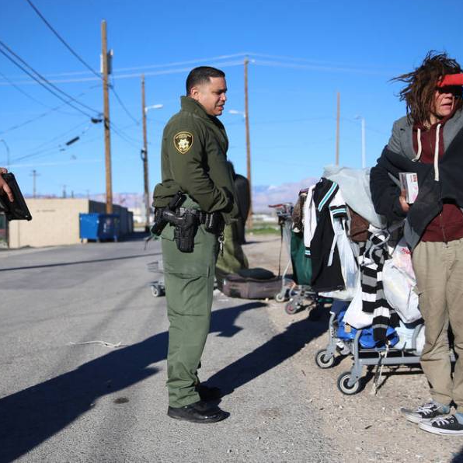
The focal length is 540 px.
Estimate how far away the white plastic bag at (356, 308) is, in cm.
398.2
